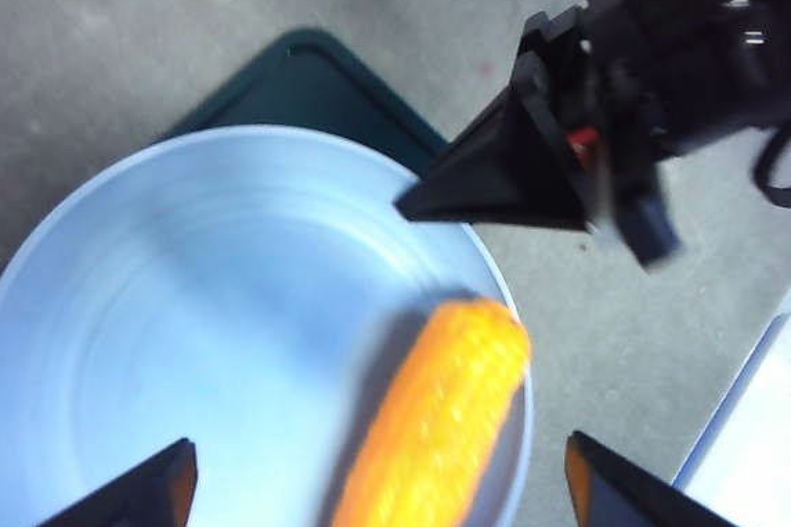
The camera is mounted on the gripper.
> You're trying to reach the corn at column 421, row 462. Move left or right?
right
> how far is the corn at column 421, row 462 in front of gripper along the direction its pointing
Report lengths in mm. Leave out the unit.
95
